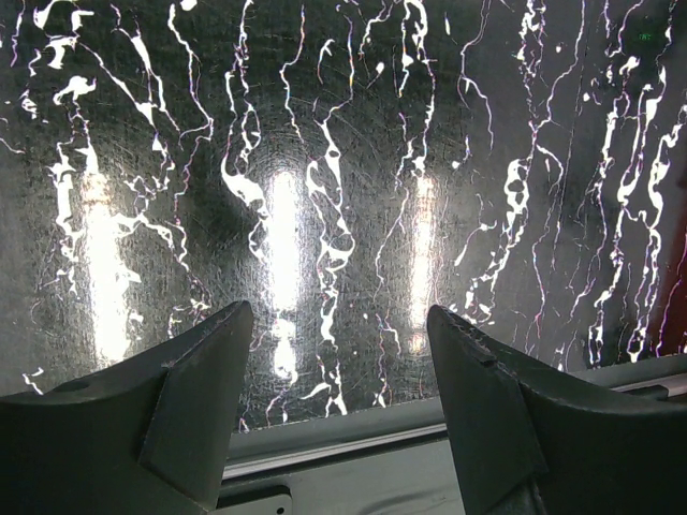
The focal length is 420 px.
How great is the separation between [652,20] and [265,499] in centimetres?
50.2

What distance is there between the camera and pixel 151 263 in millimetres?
257

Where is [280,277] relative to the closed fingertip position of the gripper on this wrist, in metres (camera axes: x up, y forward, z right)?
(0.008, 0.138, -0.042)

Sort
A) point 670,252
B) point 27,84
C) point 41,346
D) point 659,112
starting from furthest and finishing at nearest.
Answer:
point 670,252
point 659,112
point 41,346
point 27,84

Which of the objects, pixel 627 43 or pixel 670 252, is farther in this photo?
pixel 670 252

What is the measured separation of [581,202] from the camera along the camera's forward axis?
368mm

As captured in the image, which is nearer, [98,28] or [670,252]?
[98,28]

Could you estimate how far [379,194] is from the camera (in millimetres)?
299

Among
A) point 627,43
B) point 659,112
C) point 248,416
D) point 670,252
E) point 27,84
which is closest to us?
point 27,84

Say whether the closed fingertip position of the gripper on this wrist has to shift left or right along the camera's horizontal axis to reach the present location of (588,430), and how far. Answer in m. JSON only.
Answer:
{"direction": "right", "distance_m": 0.034}

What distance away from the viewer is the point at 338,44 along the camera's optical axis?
26.6 centimetres

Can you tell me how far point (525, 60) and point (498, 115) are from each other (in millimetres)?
46

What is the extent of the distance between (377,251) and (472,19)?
0.178 metres

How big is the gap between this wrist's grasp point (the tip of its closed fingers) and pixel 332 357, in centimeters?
17.4

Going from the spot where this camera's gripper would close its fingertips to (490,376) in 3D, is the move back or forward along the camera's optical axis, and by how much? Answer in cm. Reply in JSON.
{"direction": "back", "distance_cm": 5.8}

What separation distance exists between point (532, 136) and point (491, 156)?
43 millimetres

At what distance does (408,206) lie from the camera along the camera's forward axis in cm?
30.9

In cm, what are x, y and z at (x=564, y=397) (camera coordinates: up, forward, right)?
(-2.3, 7.0, 3.7)

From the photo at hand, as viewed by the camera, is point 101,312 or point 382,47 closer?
point 101,312

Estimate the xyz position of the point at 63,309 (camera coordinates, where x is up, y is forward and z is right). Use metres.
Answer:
(-0.028, 0.245, -0.166)

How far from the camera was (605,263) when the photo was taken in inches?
15.57

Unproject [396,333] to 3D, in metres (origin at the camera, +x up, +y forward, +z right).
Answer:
(-0.056, 0.330, 0.041)

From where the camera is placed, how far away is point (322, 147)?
27.7 centimetres

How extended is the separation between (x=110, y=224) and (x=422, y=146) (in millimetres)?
212

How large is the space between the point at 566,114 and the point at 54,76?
358mm

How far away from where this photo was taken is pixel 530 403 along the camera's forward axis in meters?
0.072

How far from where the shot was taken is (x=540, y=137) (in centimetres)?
33.7
